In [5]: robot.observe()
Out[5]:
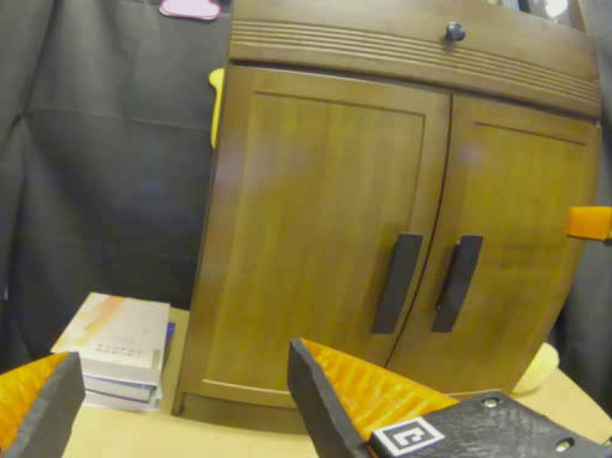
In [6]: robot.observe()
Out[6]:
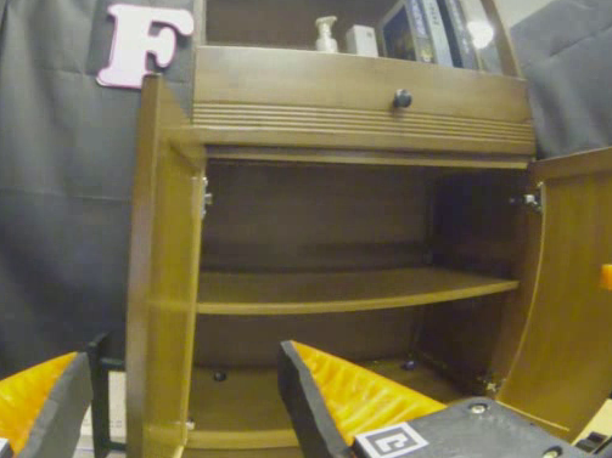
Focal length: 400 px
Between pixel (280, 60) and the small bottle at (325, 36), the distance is 148 millimeters.
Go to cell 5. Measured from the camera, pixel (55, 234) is 916 millimeters away.
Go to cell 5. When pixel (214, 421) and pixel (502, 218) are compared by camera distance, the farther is pixel (214, 421).
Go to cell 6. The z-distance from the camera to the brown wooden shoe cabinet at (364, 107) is 300 millimeters.
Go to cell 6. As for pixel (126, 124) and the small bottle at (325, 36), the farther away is pixel (126, 124).
